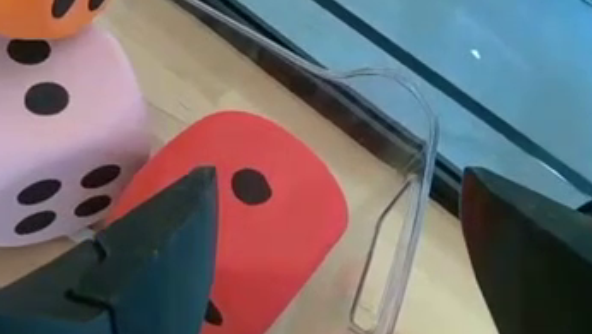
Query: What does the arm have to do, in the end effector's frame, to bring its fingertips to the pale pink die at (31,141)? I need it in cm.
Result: Move 11.3 cm to the left, 3.6 cm down and 10.0 cm forward.
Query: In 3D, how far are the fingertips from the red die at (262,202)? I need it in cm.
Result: Looks like 12.1 cm.
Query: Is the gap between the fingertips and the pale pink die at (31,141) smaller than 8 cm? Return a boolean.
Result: False
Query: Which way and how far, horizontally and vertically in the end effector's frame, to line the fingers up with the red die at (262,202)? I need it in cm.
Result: In the tool frame, pointing the fingers straight at the red die at (262,202) calls for a shift of 2.4 cm to the left and 6.4 cm down.
